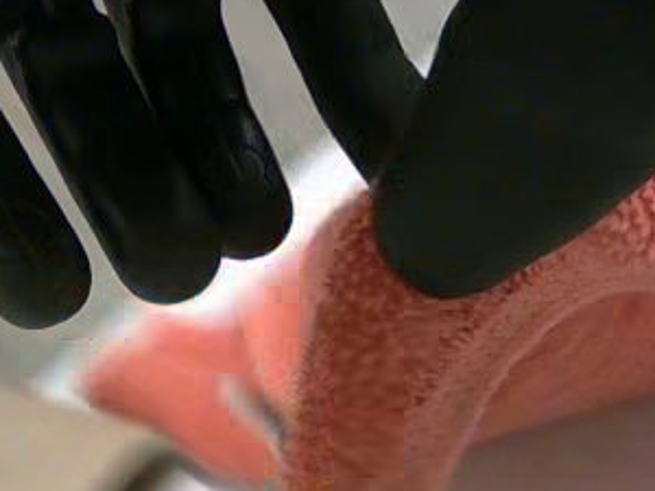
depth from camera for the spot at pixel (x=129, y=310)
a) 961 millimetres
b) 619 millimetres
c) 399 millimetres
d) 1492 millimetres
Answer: b
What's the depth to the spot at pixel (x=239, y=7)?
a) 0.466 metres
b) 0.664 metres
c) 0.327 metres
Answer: b
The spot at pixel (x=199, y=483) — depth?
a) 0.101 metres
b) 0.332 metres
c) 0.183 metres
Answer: b
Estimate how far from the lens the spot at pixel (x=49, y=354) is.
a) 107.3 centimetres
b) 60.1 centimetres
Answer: b
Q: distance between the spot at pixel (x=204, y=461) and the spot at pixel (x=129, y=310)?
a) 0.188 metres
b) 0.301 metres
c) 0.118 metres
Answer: b
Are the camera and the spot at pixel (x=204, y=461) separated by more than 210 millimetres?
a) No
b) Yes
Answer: b
